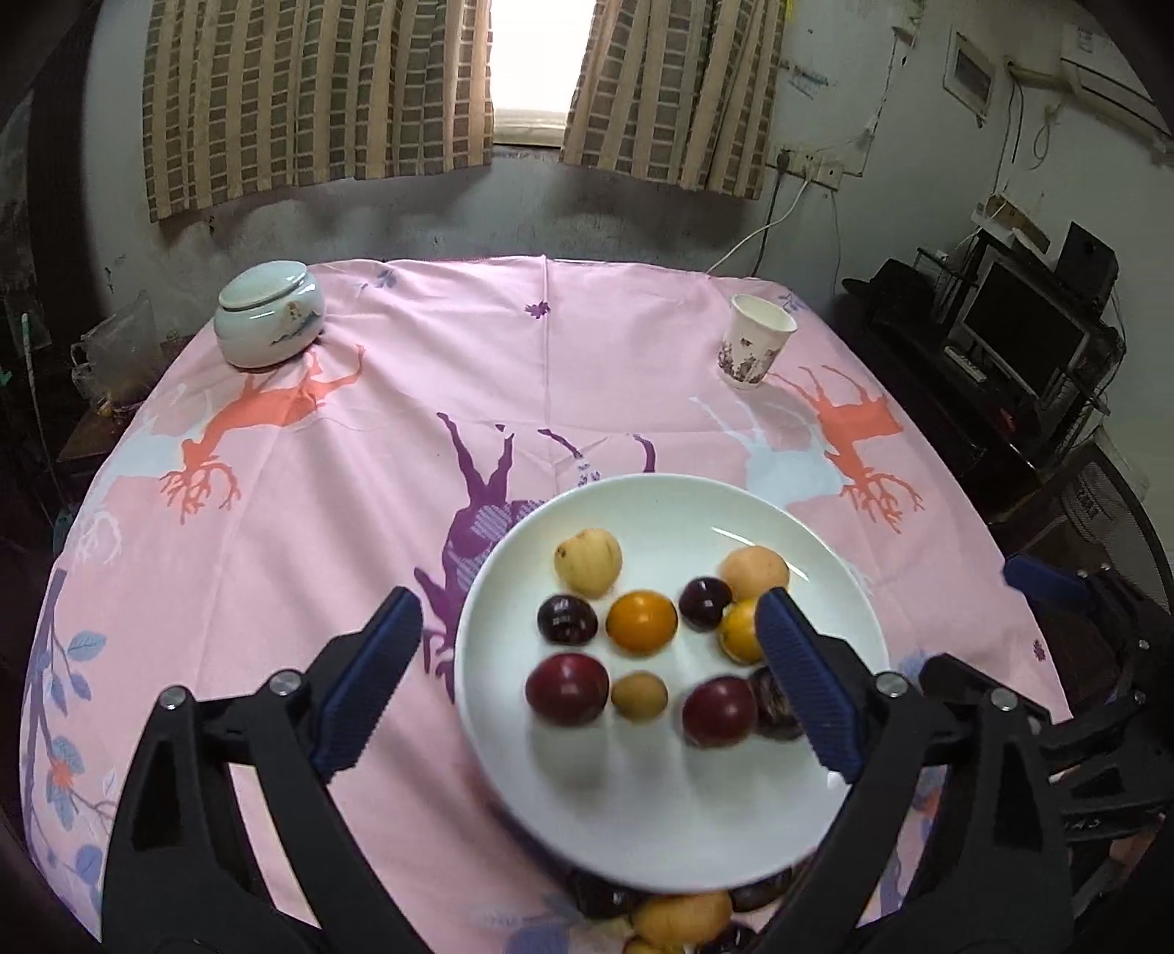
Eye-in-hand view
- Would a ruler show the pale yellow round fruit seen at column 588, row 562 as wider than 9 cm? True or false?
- False.
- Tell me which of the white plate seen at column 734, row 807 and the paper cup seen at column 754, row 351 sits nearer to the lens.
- Closer: the white plate
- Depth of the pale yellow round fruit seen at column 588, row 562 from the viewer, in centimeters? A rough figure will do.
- 25 cm.
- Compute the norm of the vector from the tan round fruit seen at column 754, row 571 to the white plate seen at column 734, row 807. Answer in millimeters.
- roughly 143 mm
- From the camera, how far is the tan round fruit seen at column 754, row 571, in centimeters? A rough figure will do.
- Its depth is about 26 cm.
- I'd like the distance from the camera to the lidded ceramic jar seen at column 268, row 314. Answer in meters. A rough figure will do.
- It's 0.35 m away.
